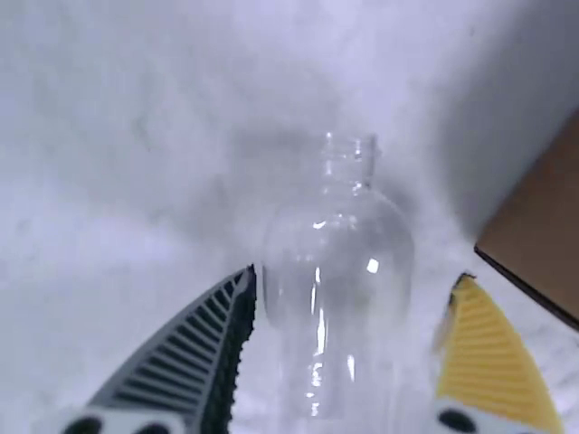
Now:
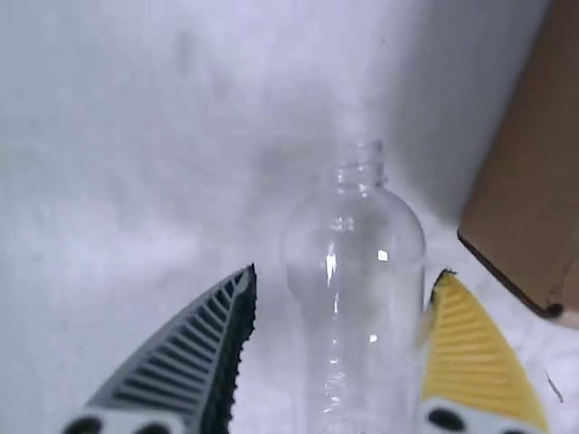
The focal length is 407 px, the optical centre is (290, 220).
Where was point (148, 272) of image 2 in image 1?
[149, 193]
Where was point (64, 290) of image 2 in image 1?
[43, 185]
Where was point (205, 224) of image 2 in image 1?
[230, 160]
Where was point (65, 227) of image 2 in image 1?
[73, 113]
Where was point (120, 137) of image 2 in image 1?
[174, 35]
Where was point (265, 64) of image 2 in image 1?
[352, 14]
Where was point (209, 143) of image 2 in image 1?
[266, 74]
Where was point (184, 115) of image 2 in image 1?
[251, 35]
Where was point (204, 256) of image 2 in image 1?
[217, 194]
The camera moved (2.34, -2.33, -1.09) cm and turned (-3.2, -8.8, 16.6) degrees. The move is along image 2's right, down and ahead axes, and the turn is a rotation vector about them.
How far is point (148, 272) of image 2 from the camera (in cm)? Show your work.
In image 1: (149, 193)
Lens distortion: small
Corrected for the turn = (149, 193) rotated by (3.2, 8.8, -16.6) degrees = (210, 203)
Disparity in y = 203 − 272 = -69 px
Pixels from centre = 203 − 220 = -17 px
Depth = (focal length × move down − pixels from centre × move ahead) / disparity = (407 × (-2.33) − (-17) × (-1.09)) / (-69) = (-948.31 − 18.53) / (-69) = -966.84 / (-69) = 14.0 cm
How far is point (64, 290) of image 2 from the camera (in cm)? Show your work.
In image 1: (43, 185)
Lens distortion: small
Corrected for the turn = (43, 185) rotated by (3.2, 8.8, -16.6) degrees = (118, 224)
Disparity in y = 224 − 290 = -66 px
Pixels from centre = 224 − 220 = 4 px
Depth = (focal length × move down − pixels from centre × move ahead) / disparity = (407 × (-2.33) − 4 × (-1.09)) / (-66) = (-948.31 − (-4.36)) / (-66) = -943.95 / (-66) = 14.3 cm
